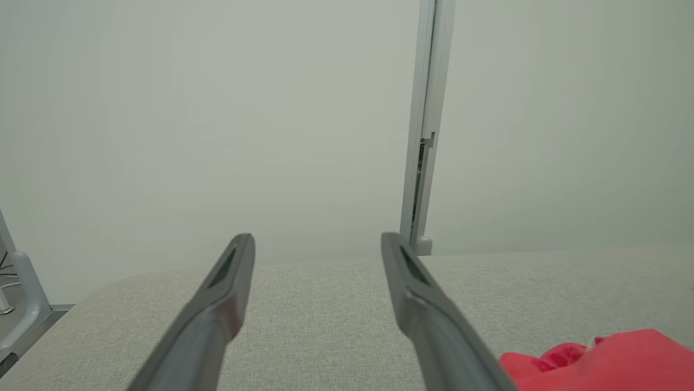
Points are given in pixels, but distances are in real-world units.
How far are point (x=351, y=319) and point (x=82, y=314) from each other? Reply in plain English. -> Taking depth into account, point (x=351, y=319) and point (x=82, y=314) are 338 mm apart.
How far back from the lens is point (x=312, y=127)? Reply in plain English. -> From where the picture was taken, point (x=312, y=127) is about 719 mm away.
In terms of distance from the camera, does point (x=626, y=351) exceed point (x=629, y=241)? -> No
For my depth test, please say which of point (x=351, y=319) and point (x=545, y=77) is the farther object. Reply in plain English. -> Between point (x=351, y=319) and point (x=545, y=77), the one lying at greater depth is point (x=545, y=77).
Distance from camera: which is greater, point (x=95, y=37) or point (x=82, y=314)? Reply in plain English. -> For point (x=95, y=37) versus point (x=82, y=314), the deeper object is point (x=95, y=37).
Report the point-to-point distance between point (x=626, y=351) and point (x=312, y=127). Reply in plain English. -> Point (x=626, y=351) and point (x=312, y=127) sit about 632 mm from each other.
